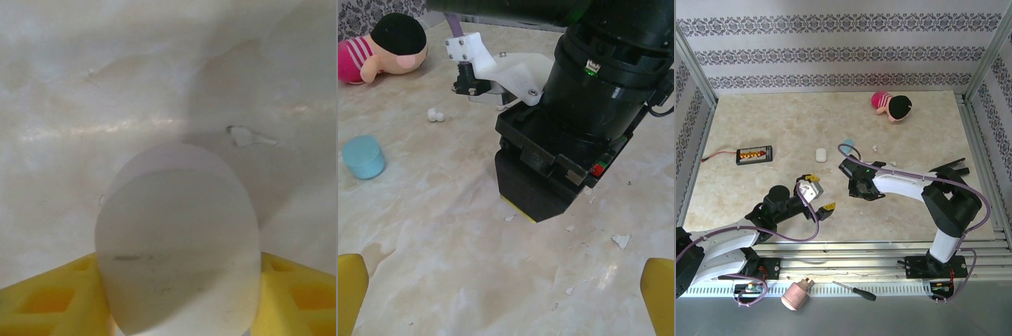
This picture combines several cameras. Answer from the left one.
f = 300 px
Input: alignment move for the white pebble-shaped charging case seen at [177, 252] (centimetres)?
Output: 0.1 centimeters to the left and 1.8 centimeters up, roughly.
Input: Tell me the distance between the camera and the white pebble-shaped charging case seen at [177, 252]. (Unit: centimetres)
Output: Somewhere near 7.6 centimeters.
